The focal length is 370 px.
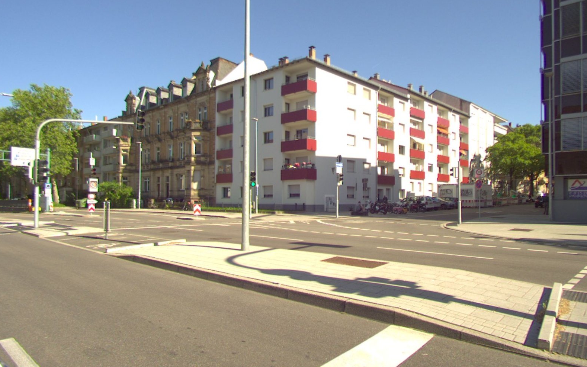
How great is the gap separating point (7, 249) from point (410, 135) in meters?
45.0

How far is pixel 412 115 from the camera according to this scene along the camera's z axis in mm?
49255

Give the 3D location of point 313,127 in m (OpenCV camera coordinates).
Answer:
(1.93, -5.27, 36.14)

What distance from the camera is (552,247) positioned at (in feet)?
40.0

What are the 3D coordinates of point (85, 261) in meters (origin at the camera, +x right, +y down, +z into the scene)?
(-5.03, 1.85, 9.05)

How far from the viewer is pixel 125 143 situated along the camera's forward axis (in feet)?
195

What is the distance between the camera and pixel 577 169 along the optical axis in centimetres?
2108

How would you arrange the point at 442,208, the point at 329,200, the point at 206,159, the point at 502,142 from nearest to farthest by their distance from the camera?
the point at 329,200 → the point at 442,208 → the point at 206,159 → the point at 502,142

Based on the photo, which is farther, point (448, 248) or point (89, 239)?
point (89, 239)

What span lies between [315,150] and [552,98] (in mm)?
19106

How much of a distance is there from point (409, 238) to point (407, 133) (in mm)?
36206

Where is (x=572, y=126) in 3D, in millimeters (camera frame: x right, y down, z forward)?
(16082, -3207, 21145)

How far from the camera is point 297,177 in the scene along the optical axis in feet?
116

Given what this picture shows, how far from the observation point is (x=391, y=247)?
1139cm

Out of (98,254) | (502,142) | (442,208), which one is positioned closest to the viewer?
(98,254)

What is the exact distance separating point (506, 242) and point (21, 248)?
53.7 ft

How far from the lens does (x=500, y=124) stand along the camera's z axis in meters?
77.5

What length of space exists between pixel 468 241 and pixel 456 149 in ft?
164

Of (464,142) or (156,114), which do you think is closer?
(156,114)

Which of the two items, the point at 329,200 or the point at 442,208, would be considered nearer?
the point at 329,200

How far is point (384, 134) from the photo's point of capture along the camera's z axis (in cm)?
4440

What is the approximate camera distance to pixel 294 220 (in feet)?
89.8

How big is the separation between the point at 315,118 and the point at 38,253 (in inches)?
1101
